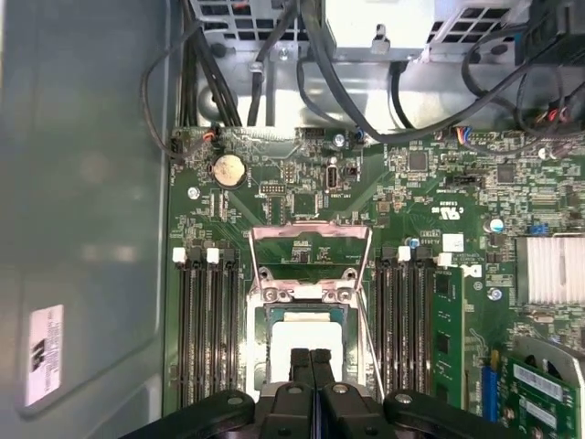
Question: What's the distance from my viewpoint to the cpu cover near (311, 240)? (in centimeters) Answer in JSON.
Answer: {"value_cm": 23.4}

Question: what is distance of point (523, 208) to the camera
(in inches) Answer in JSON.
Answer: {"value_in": 9.2}

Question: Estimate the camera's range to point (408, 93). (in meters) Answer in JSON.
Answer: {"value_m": 0.253}

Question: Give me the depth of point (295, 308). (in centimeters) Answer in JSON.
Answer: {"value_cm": 22.6}

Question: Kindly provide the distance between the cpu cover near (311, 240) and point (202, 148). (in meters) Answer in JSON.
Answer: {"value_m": 0.093}

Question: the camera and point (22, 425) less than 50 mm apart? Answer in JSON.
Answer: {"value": false}

